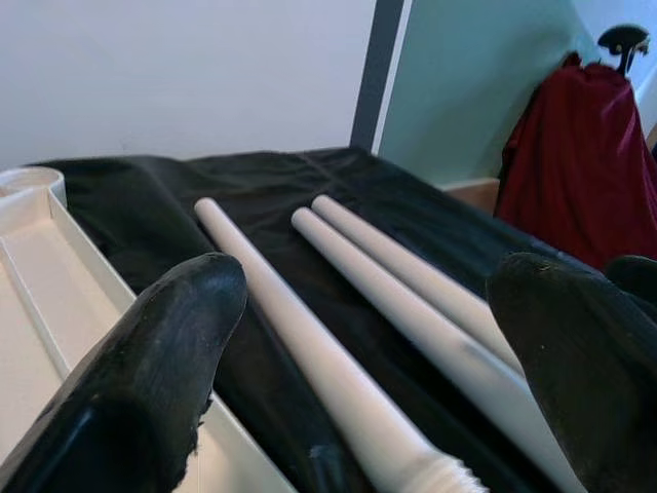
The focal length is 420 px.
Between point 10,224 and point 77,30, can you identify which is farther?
point 77,30

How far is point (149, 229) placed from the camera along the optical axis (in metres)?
0.390

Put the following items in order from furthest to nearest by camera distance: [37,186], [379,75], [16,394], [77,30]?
[379,75]
[77,30]
[37,186]
[16,394]

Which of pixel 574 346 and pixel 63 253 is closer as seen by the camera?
pixel 574 346

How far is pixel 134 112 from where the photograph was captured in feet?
1.819

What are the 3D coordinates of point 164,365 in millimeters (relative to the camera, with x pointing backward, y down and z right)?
(-64, 18, -26)

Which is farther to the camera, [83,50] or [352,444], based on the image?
[83,50]

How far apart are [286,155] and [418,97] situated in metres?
0.393

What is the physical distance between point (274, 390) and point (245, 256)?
145 mm

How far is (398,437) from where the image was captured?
0.720ft

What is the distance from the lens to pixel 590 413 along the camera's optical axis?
0.067 m

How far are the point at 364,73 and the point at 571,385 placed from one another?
831mm

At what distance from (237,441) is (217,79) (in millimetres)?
539

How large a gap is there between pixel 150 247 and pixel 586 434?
1.188 feet

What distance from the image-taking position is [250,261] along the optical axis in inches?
14.22

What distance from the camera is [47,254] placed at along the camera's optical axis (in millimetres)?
322

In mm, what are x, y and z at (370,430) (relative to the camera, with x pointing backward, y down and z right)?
(-228, 101, 21)

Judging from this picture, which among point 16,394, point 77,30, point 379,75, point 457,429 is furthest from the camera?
point 379,75

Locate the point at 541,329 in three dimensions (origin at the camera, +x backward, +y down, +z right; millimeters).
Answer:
(-80, 16, 41)

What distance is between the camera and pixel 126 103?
54.3cm

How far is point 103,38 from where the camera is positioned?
1.627 ft

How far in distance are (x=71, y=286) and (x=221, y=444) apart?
16.7 centimetres

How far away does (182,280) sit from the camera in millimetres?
78
